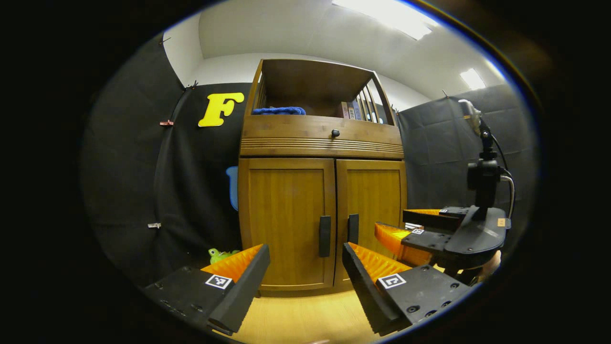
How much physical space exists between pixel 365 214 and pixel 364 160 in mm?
196

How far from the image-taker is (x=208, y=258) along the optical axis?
697 millimetres

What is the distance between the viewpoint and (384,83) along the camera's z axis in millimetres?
1655

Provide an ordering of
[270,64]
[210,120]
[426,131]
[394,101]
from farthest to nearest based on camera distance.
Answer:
[394,101] → [426,131] → [210,120] → [270,64]

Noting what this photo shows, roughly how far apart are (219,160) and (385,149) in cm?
85.0

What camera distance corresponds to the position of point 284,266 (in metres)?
0.402

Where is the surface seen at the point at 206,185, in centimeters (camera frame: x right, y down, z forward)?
(-56.8, 7.3, 76.3)

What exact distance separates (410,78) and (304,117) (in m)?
2.632

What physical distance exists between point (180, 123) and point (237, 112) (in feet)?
1.388

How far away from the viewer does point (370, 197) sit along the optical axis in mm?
456

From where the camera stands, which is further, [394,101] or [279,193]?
[394,101]

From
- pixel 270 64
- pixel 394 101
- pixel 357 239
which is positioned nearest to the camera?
pixel 357 239

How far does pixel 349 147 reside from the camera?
1.527 feet

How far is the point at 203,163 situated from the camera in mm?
766

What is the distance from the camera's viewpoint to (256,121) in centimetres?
44.2

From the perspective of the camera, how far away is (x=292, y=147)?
0.444 m

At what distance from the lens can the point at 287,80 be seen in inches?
28.13

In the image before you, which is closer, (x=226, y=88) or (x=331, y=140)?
(x=331, y=140)

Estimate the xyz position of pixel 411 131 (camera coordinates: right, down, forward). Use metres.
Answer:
(1.019, -0.457, 1.135)

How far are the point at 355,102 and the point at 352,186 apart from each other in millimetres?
638

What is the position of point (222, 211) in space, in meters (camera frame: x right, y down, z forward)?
(-0.478, 0.246, 0.777)

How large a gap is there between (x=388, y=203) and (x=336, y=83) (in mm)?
772

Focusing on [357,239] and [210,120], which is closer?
[357,239]
